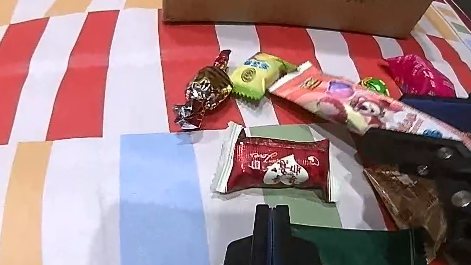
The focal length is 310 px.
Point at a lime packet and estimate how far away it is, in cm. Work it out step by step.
Position in the image: (257, 75)
Endpoints: (234, 96), (277, 56)
Apparent size = sqrt((277 - 234)^2 + (96 - 56)^2) = 59 px
True size: about 3.7 cm
Distance = focal length * true size / apparent size = 310 * 3.7 / 59 = 19.4 cm
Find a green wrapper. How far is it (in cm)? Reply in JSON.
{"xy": [370, 258], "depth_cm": 13.4}
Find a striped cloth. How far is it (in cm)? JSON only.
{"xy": [24, 75], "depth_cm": 15.0}
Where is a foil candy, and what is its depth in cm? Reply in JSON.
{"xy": [207, 90], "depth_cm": 15.8}
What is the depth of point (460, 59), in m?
0.307
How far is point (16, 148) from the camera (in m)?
0.125
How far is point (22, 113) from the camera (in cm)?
13.7
